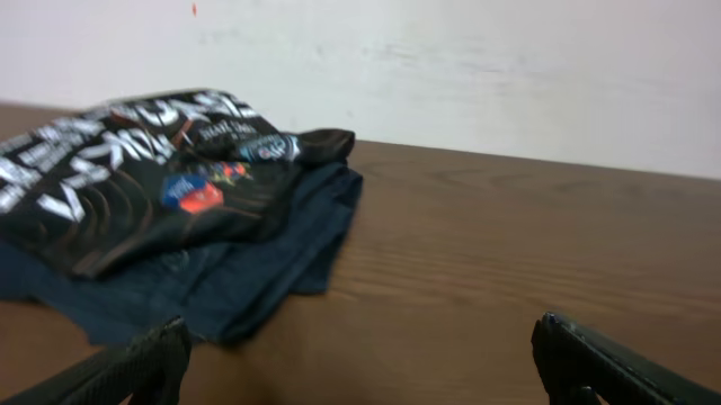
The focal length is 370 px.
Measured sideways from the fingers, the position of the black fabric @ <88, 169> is 7.1 inches to the left.
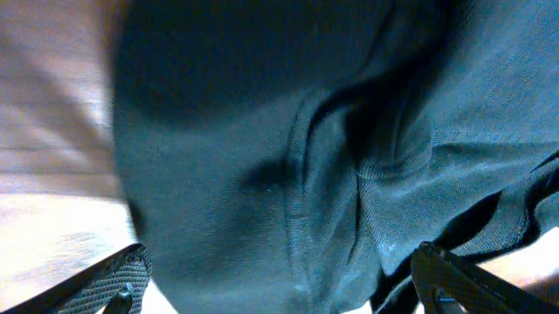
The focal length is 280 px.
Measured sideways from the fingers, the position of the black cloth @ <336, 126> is 0.9 inches to the right.
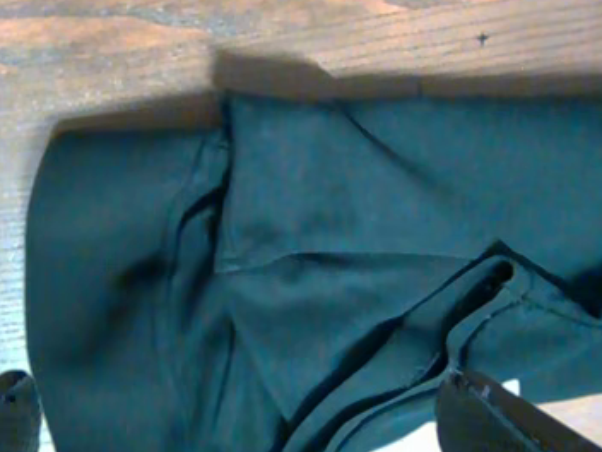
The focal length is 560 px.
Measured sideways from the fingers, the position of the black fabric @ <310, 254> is 1.3 inches to the right.
